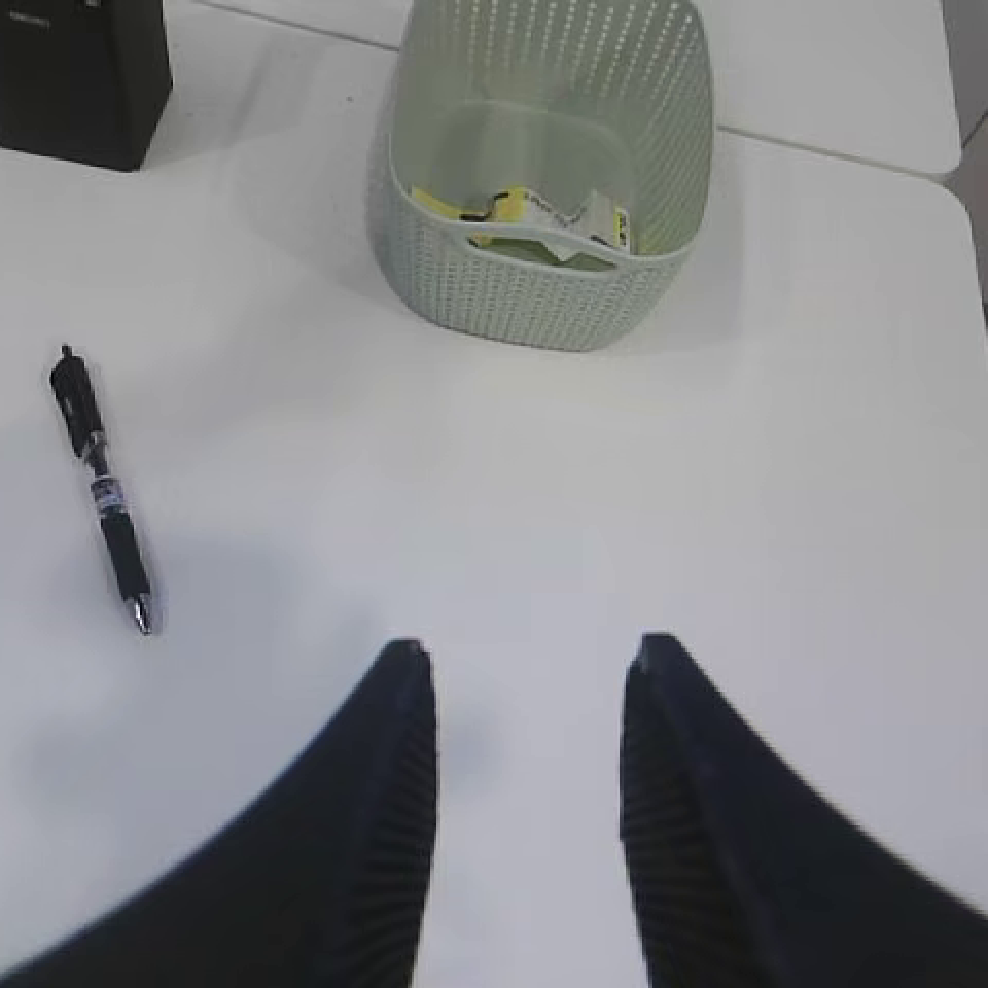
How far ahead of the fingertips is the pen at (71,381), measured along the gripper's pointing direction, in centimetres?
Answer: 33.4
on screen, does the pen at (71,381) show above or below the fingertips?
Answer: above
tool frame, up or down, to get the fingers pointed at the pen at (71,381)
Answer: down
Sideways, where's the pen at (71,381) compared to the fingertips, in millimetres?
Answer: 197 left
